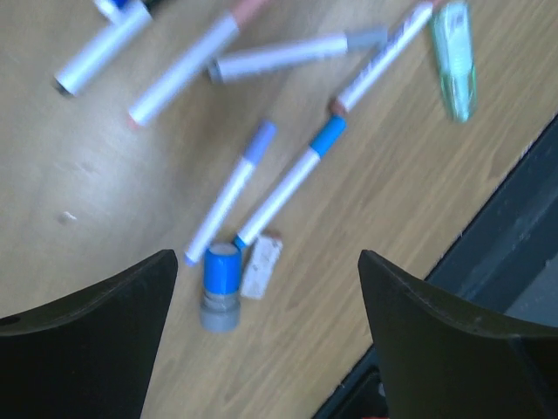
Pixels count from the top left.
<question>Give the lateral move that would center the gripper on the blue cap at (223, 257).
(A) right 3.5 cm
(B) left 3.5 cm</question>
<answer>B</answer>
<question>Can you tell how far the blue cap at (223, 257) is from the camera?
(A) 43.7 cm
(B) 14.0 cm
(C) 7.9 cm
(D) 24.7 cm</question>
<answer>D</answer>
